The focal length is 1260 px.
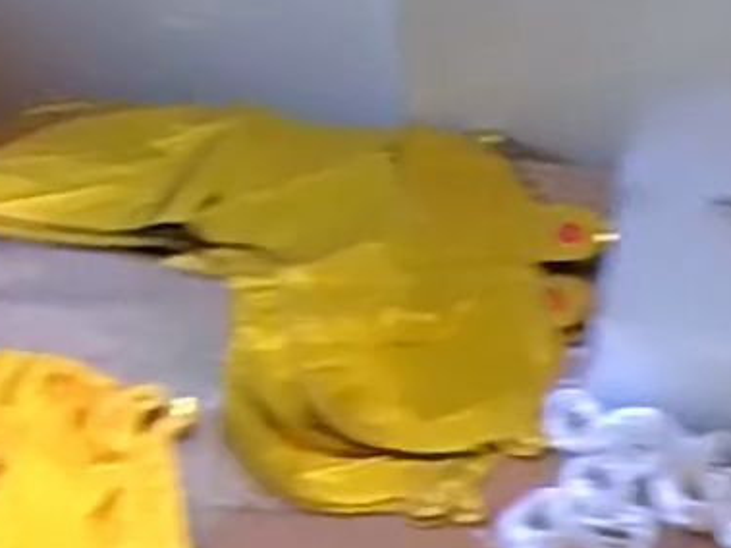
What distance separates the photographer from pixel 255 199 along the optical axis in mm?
684

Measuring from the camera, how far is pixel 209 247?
666 millimetres

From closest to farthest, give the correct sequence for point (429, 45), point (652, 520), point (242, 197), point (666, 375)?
point (652, 520) < point (666, 375) < point (242, 197) < point (429, 45)

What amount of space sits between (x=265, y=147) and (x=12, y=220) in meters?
0.15

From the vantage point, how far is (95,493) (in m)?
0.52

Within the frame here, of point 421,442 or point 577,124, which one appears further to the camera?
point 577,124

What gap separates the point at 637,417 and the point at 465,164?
0.23m

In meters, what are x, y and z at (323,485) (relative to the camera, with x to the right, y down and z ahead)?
(-0.018, 0.087, 0.525)

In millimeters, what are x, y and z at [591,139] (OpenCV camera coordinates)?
(138, -82, 778)

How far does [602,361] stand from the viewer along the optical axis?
1.799 feet

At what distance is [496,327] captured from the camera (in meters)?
0.59

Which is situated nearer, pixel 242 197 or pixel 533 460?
pixel 533 460

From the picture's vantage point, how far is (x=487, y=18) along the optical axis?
76.7 cm

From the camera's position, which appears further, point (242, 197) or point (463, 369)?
point (242, 197)

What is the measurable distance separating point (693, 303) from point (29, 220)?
1.180ft

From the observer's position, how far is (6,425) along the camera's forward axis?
55.3cm

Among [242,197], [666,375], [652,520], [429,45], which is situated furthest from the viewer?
[429,45]

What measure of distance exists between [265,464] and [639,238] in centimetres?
22.0

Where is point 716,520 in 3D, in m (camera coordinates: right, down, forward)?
(0.133, 0.093, 0.495)

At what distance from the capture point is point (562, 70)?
0.78 metres

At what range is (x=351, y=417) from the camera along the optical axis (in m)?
0.56

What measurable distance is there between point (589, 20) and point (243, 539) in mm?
421

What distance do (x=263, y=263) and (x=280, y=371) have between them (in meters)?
0.09
